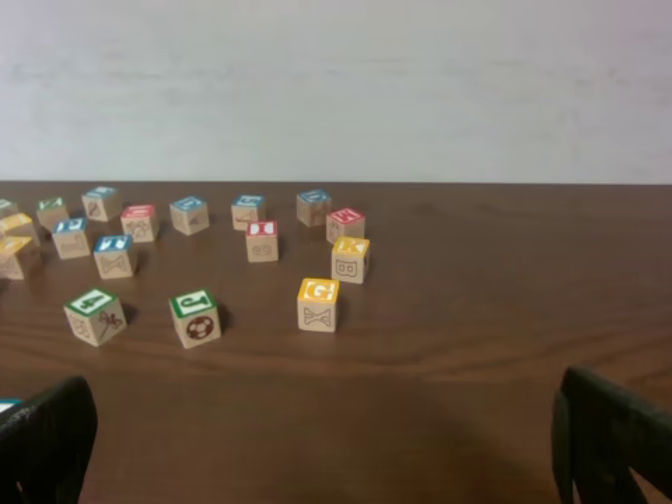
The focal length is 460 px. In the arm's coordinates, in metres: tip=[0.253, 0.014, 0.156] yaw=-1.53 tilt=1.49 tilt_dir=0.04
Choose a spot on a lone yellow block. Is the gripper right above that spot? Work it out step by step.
Lone yellow block: at (318, 304)
Going straight down, the gripper lands: below the image
Gap right in the image ≈ -0.005 m
Gap up in the image ≈ 0.217 m
Image right, in the arm's axes = (cos(yaw), sin(yaw)) = (cos(-1.53), sin(-1.53)) = (0.041, -0.999)
Image up, in the arm's axes = (-sin(yaw), cos(yaw)) = (0.999, 0.041)
Move = gap right × image right + gap up × image up = -0.005 × (0.041, -0.999) + 0.217 × (0.999, 0.041) = (0.217, 0.014) m
Target = tip + move = (0.253, 0.014) + (0.217, 0.014) = (0.470, 0.028) m
Distance to move = √(0.217² + 0.014²) = 0.217 m
Lined up (within 0.02 m)? 0.217 ≥ 0.02, so no
